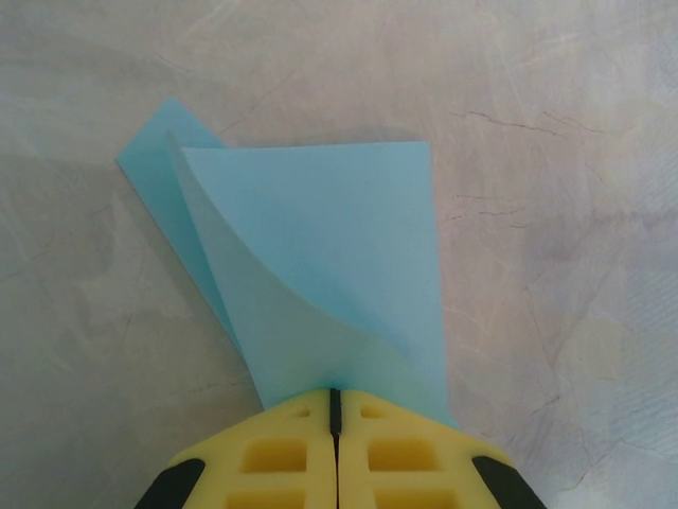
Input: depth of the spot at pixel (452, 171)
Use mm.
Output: about 129 mm
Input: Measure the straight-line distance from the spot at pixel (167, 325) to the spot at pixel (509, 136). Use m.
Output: about 0.127 m
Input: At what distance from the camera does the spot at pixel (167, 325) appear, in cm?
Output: about 8.2 cm
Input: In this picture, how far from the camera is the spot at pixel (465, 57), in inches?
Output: about 5.1 in
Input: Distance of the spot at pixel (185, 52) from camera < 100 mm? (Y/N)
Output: Y
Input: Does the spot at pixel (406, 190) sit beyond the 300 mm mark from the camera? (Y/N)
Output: N
